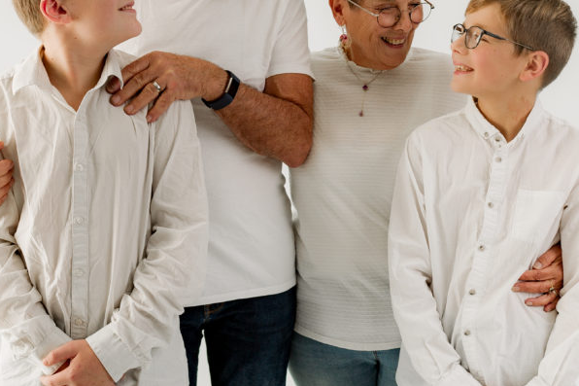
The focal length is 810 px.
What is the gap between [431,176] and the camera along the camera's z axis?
1.71m

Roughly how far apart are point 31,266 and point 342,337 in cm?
72

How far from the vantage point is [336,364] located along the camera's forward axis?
1894mm

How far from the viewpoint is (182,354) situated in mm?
1689

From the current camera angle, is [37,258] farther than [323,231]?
No

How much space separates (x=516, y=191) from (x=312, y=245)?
49 centimetres

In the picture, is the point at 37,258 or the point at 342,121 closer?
the point at 37,258

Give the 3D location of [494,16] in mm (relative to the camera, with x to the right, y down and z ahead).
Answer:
(422, -364, 1663)

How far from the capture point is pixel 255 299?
1.86 metres

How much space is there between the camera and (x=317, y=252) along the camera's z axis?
1.89m

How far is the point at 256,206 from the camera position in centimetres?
186

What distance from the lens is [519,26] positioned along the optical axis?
165 centimetres

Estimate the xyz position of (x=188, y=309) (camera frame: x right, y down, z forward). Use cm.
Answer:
(-22, 26, 182)

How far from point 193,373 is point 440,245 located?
2.15ft

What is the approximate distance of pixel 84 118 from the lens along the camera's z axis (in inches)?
60.7

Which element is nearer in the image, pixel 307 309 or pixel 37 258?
pixel 37 258

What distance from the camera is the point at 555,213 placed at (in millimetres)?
1654

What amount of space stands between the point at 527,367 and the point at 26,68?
3.80ft

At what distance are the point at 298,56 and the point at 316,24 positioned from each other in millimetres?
1098

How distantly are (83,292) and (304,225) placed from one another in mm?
579

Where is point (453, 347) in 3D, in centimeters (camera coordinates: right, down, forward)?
(33, 31, 169)
